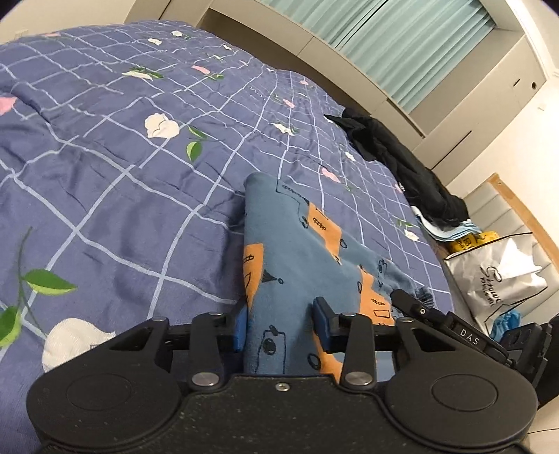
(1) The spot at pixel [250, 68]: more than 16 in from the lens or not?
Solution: Yes
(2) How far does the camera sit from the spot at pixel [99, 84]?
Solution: 0.215 m
